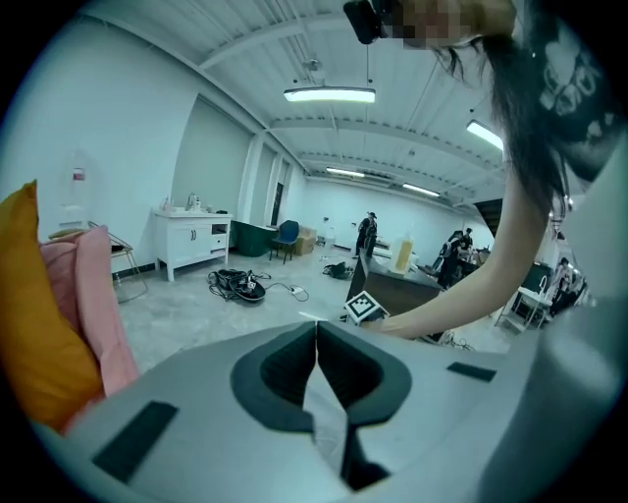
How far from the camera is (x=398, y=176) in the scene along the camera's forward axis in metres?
3.522

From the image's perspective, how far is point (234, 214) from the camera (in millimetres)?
2798

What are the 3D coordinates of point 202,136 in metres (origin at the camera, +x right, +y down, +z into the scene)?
(-1.654, -1.676, 1.559)

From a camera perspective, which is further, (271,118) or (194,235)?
(271,118)

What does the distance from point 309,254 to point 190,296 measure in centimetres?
279.3

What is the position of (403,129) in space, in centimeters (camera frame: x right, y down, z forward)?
(156.7, -208.0, 191.0)

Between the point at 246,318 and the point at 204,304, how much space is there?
454 mm

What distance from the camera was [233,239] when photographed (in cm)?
260.6

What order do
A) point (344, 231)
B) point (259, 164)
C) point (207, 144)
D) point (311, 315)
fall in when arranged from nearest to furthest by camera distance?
1. point (311, 315)
2. point (207, 144)
3. point (259, 164)
4. point (344, 231)

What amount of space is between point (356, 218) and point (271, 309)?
4056mm

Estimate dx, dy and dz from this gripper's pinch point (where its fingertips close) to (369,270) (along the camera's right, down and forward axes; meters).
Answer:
(0.303, 0.071, 0.679)

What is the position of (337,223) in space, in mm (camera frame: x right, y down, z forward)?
(774, -832, 4824)

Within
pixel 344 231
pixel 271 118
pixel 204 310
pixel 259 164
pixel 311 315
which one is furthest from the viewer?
pixel 344 231

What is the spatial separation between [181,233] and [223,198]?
132.8cm

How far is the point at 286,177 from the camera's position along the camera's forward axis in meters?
4.240

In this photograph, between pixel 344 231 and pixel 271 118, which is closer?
pixel 271 118

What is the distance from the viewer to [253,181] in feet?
9.502

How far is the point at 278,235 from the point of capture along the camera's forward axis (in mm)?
3094

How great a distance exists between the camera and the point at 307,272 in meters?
2.564

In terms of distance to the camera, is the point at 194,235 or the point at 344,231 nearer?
the point at 194,235

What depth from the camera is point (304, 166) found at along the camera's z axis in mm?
4489

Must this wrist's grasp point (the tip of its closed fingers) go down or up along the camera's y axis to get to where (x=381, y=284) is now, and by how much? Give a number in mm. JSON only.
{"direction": "down", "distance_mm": 147}

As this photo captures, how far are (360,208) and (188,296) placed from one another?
4702 mm

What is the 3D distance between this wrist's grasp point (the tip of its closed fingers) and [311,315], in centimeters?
145.8

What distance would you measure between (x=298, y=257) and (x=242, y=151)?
2545 millimetres

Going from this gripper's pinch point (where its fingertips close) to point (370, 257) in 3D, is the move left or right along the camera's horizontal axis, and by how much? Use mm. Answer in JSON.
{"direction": "right", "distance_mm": 437}

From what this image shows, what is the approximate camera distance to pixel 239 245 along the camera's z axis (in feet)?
8.588
